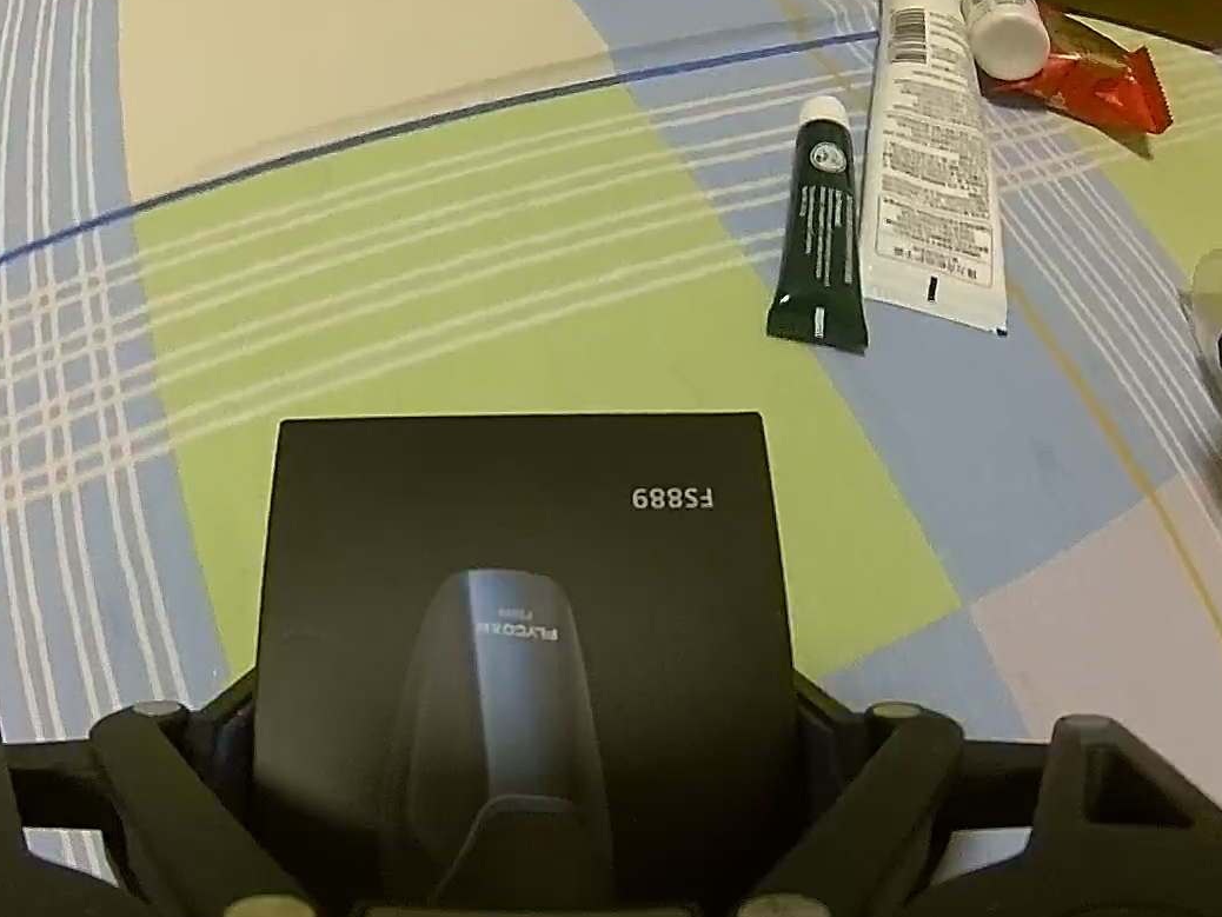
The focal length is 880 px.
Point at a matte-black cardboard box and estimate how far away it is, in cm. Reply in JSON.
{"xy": [524, 633], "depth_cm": 11.4}
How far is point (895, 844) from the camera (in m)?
0.069
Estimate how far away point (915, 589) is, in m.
0.180
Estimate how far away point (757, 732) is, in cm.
11.6
